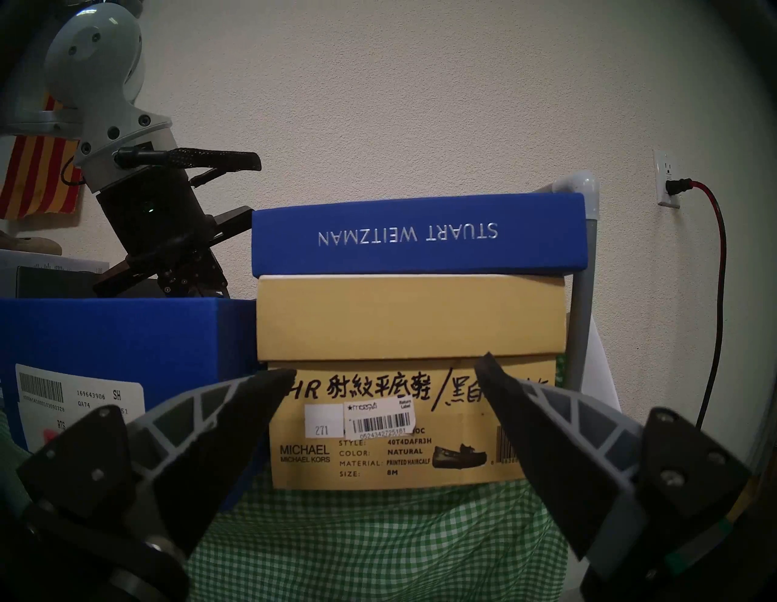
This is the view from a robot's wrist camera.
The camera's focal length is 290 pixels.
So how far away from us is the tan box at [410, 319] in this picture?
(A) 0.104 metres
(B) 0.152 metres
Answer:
B
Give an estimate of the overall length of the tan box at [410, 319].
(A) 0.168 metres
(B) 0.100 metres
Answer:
A
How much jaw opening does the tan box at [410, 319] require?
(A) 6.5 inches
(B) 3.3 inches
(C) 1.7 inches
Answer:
C
